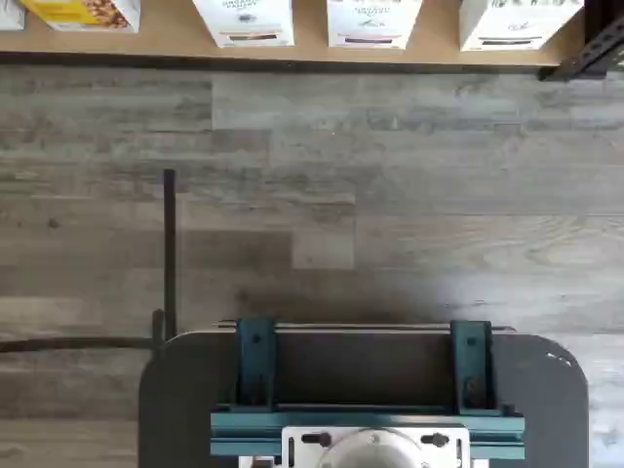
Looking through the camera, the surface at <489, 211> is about 98.5cm away.
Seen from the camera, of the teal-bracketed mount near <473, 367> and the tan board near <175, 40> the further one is the tan board.
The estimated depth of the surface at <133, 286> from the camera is 99.8cm.
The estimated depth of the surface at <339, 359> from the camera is 66.4cm.
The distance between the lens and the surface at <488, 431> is 56.5cm.
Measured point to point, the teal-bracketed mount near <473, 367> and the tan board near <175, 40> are 66.7cm apart.
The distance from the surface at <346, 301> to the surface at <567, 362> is 40.4cm.
